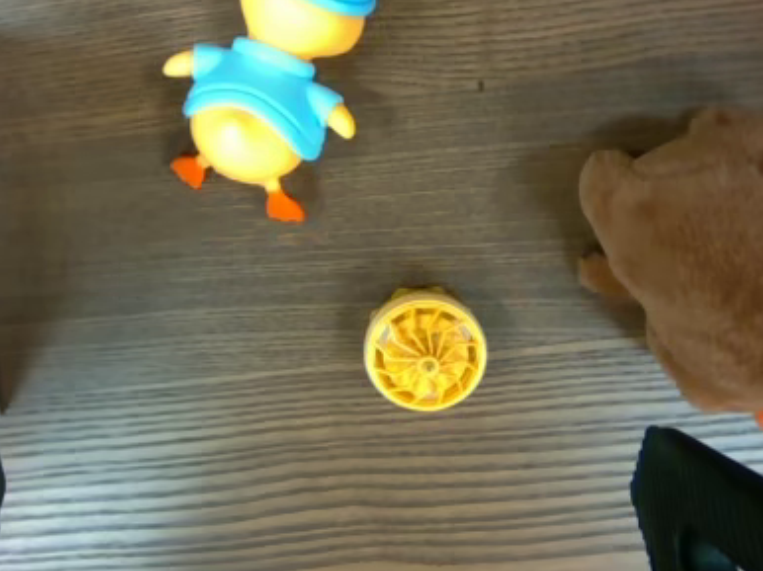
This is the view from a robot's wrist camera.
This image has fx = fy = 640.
To find the round yellow ribbed toy at [427, 340] in the image after spotting the duck, should I look left or right? Return JSON. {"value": "right"}
Starting a slow downward pan at the top of the picture, which would a viewer see before the other: the round yellow ribbed toy at [427, 340] or the duck? Return JSON. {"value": "the duck"}
If I draw an arrow from the brown plush toy at [734, 218] to the gripper, does it point left or right? Return JSON. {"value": "left"}
Would the duck have to move rightward in the picture to reach its centre? Return JSON. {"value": "yes"}
To move the brown plush toy at [734, 218] to the centre of the picture, should it be slid left or right? Return JSON. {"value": "left"}
